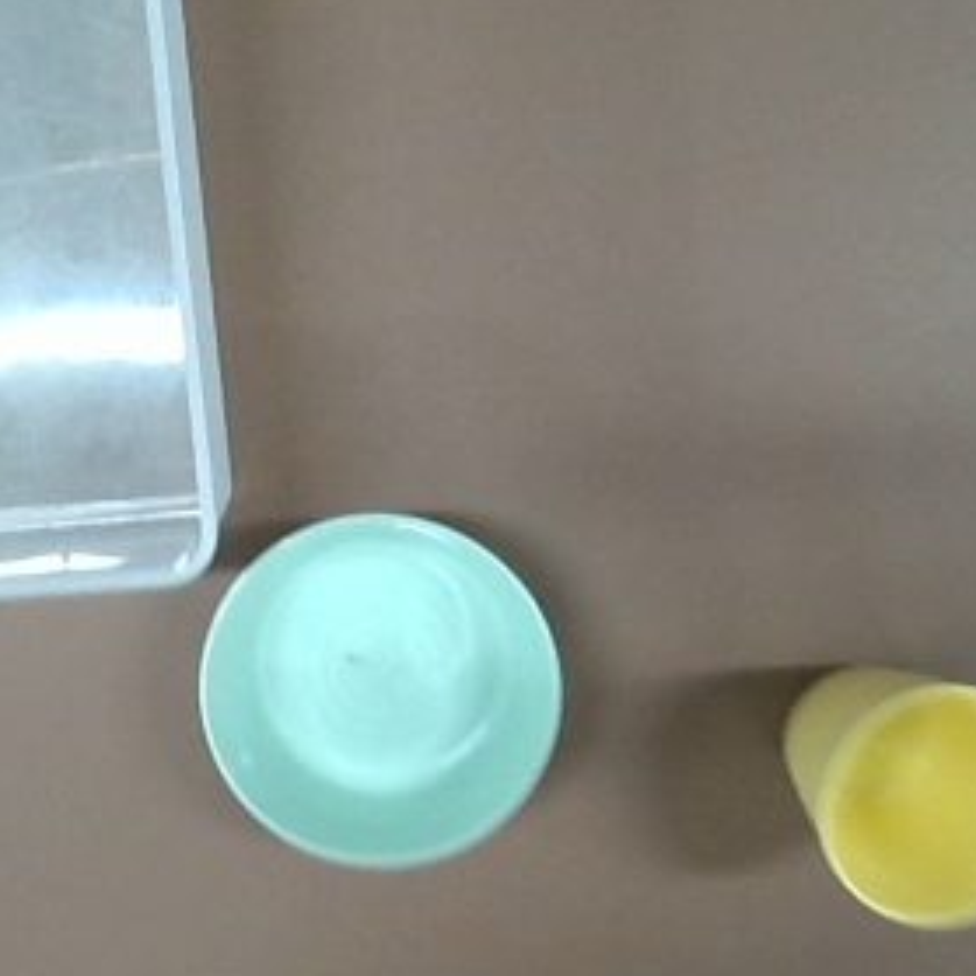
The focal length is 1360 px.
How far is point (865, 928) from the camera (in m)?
0.514
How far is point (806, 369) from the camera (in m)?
0.478
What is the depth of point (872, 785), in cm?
47.9
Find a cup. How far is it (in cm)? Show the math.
Position in the image: (932, 785)
Edges: (894, 917), (948, 682)
Size in the image = √((948 - 894)² + (917 - 682)²) = 241 px
Physical size ≈ 7.7 cm
Depth = focal length × physical size / size in the image = 1360 × 7.7 / 241 = 43.5 cm
